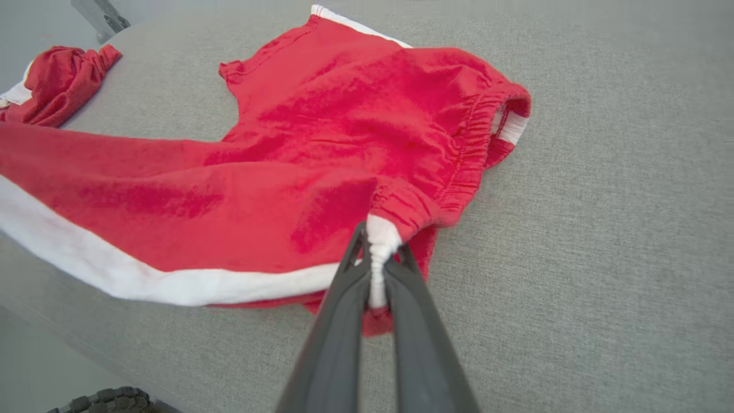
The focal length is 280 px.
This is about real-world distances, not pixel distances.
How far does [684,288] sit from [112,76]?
64.9 cm

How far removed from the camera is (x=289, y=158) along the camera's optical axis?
9.20 inches

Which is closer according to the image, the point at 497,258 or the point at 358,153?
the point at 497,258

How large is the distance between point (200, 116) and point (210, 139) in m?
0.04

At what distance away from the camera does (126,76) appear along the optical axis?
383 mm

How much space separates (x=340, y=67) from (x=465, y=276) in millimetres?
198

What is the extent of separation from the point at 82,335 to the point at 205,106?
0.24 m

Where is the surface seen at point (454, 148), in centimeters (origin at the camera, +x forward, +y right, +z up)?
(16.6, 5.2, 3.3)

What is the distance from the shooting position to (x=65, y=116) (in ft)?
1.17

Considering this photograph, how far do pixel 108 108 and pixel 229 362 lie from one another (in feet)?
1.21

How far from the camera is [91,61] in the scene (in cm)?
38.4

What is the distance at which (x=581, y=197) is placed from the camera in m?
0.19

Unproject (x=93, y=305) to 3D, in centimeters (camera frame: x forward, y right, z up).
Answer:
(23.9, -24.1, -8.8)

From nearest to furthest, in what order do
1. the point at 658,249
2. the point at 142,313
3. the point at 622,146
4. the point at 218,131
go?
the point at 658,249
the point at 622,146
the point at 142,313
the point at 218,131

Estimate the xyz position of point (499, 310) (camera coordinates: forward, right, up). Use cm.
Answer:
(17.2, 8.1, -6.4)

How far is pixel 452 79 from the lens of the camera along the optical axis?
0.639 ft

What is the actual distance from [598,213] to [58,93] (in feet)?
1.97

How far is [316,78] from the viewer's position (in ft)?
0.82

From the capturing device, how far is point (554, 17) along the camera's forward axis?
293 millimetres

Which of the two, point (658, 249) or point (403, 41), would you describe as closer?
point (658, 249)

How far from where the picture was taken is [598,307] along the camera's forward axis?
0.534ft

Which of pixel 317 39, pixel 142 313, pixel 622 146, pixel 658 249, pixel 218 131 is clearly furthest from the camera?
pixel 317 39

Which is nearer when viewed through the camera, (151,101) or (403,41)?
(403,41)
